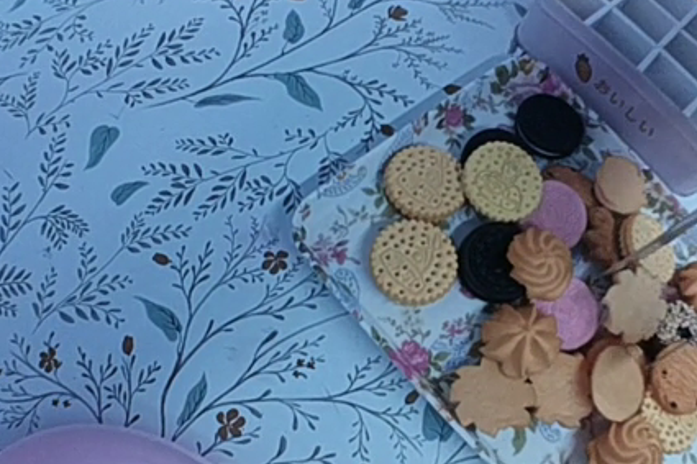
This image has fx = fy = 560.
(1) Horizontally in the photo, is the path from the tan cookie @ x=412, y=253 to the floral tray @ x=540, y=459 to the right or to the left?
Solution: right
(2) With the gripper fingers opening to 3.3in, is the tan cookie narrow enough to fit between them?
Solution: Yes
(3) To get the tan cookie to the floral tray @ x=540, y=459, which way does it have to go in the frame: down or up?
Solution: down
